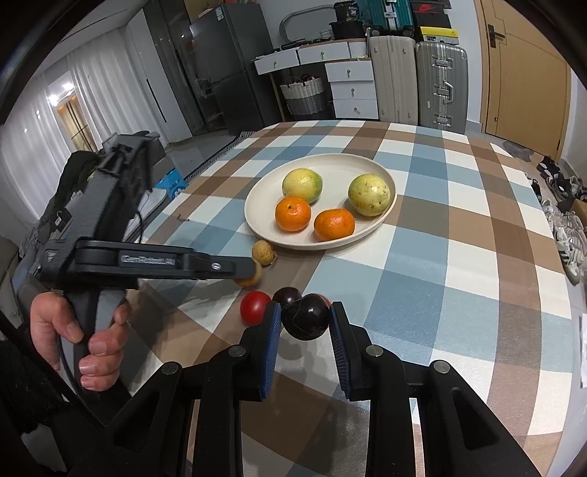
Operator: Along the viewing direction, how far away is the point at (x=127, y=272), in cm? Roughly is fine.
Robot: 11 cm
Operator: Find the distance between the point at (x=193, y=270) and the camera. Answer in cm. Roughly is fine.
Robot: 14 cm
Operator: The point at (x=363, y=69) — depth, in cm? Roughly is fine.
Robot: 122 cm
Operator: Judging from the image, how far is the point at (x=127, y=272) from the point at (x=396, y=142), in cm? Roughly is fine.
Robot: 48 cm
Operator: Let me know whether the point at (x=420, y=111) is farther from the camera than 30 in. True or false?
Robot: true
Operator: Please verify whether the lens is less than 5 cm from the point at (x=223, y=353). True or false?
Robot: false
